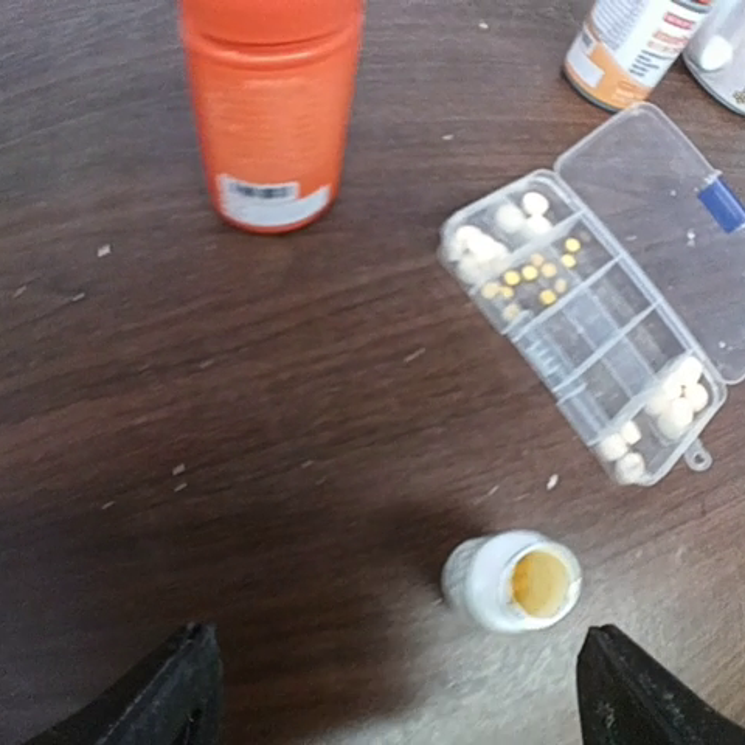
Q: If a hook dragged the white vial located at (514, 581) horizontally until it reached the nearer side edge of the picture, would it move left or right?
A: right
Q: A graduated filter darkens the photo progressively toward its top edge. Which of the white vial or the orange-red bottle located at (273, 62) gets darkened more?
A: the orange-red bottle
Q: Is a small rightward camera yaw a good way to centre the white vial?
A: yes
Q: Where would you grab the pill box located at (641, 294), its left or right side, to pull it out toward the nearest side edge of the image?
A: right
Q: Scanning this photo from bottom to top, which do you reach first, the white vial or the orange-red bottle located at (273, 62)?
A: the white vial
